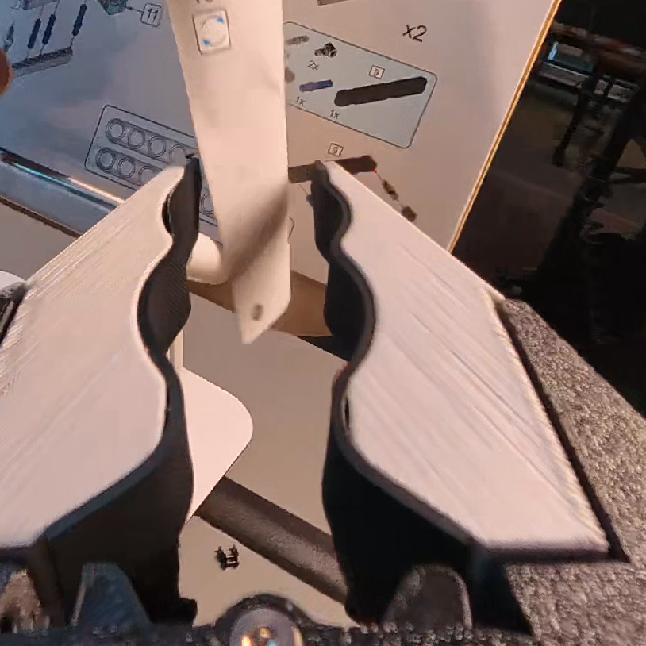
Say the depth of the open building booklet located at (368, 12). Use cm. Answer: ~18.8 centimeters
Estimate the camera's range to the spot at (327, 492). Use cm. Answer: ~9.0 centimeters
Out of the spot at (372, 74) and the spot at (33, 628), which one is the farther away? Answer: the spot at (372, 74)
